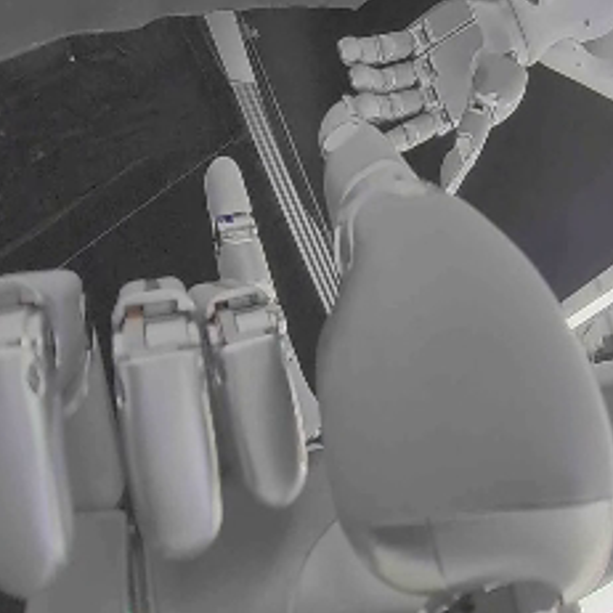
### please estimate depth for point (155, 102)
0.716 m.

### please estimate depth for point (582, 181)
0.929 m.

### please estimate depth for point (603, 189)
0.923 m.

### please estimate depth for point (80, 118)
0.588 m.

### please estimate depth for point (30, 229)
0.530 m.

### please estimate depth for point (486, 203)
1.035 m.

